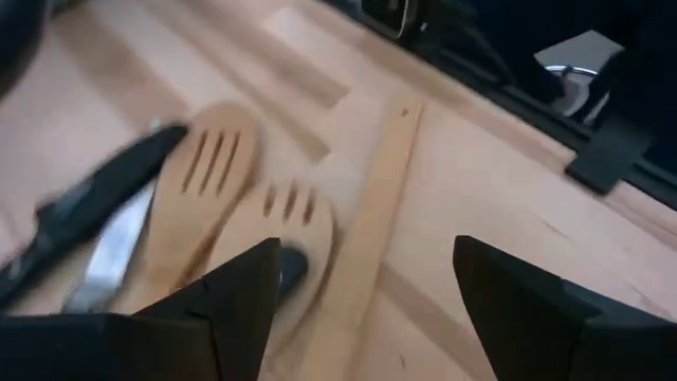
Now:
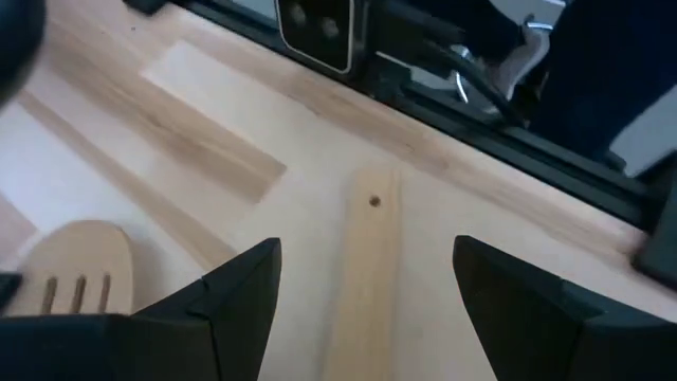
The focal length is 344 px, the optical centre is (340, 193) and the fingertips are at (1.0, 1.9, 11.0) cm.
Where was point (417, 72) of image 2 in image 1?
[447, 41]
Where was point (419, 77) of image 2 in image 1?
[448, 44]
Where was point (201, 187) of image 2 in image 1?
[295, 97]
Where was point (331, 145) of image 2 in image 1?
[382, 80]
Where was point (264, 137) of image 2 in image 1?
[337, 71]
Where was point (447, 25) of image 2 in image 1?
[468, 7]
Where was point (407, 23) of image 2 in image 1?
[443, 5]
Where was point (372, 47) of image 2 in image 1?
[419, 19]
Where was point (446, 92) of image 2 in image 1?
[466, 57]
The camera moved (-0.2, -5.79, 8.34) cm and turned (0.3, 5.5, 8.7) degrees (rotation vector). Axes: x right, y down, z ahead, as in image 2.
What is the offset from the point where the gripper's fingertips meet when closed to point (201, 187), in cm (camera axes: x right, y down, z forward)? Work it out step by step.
Match in image 1: (295, 97)
Lens distortion: small
Corrected for the turn = (295, 97) rotated by (-0.3, -5.5, -8.7) degrees = (247, 108)
Shift in y = 108 - 187 = -79 px
Pixels from centre = 108 - 193 = -85 px
Depth = (focal length * move down - pixels from centre * move ahead) / shift = (344 * (-5.79) - (-85) * 8.34) / (-79) = (-1991.76 - (-708.9)) / (-79) = -1282.86 / (-79) = 16.2 cm
Right of the camera = (x - centre x) * depth / focal length = (201 - 340) * 16.2 / 344 = -6.5 cm
Down from the camera = (y - centre y) * depth / focal length = (187 - 193) * 16.2 / 344 = -0.3 cm
Offset = (right, down, depth) - fingertips = (-6.5, -0.3, 16.2) - (1.0, 1.9, 11.0) = (-7.5, -2.2, 5.2) cm
Is that point where the fingertips would close? no
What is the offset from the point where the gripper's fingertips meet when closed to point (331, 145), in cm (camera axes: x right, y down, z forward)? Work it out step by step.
Match in image 1: (382, 80)
Lens distortion: small
Corrected for the turn = (382, 80) rotated by (-0.3, -5.5, -8.7) degrees = (332, 80)
Shift in y = 80 - 145 = -65 px
Pixels from centre = 80 - 193 = -113 px
Depth = (focal length * move down - pixels from centre * move ahead) / shift = (344 * (-5.79) - (-113) * 8.34) / (-65) = (-1991.76 - (-942.42)) / (-65) = -1049.34 / (-65) = 16.1 cm
Right of the camera = (x - centre x) * depth / focal length = (331 - 340) * 16.1 / 344 = -0.4 cm
Down from the camera = (y - centre y) * depth / focal length = (145 - 193) * 16.1 / 344 = -2.2 cm
Offset = (right, down, depth) - fingertips = (-0.4, -2.2, 16.1) - (1.0, 1.9, 11.0) = (-1.4, -4.1, 5.1) cm
Is that point where the fingertips would close? no
